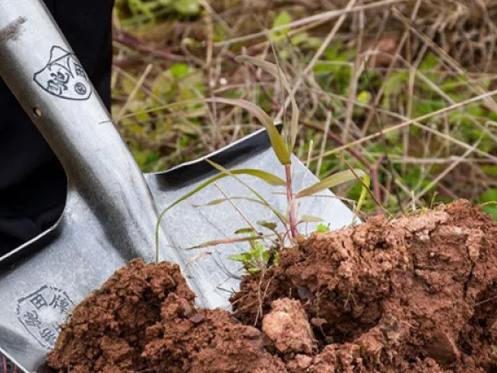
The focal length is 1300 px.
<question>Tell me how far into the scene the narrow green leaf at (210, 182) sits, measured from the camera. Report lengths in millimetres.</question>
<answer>797 mm.</answer>
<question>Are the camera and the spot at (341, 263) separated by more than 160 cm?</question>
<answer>No.</answer>
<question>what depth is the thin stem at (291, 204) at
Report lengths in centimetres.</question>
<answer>81.6 cm.</answer>
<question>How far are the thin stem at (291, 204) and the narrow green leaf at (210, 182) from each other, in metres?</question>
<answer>0.055 m.</answer>
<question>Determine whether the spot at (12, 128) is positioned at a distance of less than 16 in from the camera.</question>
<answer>No.</answer>
